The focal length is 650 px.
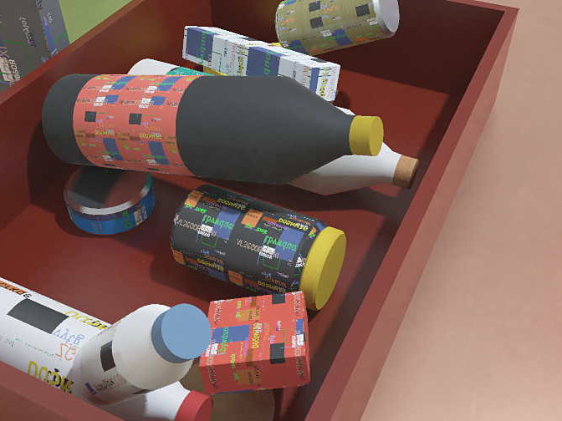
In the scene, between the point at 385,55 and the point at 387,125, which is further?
the point at 385,55

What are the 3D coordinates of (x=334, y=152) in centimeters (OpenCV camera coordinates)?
(4.1, -4.4, 49.4)

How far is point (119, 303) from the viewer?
563 millimetres

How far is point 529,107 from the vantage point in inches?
30.63

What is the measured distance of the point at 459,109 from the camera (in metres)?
0.569

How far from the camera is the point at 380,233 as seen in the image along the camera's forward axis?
0.622 m

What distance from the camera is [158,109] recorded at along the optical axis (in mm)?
532

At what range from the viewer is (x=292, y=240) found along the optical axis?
0.514m

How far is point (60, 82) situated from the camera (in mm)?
603

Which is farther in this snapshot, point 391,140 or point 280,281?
point 391,140

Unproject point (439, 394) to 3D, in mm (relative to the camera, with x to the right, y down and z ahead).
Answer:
(122, 142, 500)

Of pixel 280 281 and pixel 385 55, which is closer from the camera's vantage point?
pixel 280 281

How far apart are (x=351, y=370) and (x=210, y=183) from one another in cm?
34.4

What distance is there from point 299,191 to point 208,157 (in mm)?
169

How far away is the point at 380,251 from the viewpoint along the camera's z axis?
1.987 feet

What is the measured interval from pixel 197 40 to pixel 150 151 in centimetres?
22.8

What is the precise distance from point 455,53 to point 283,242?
380mm
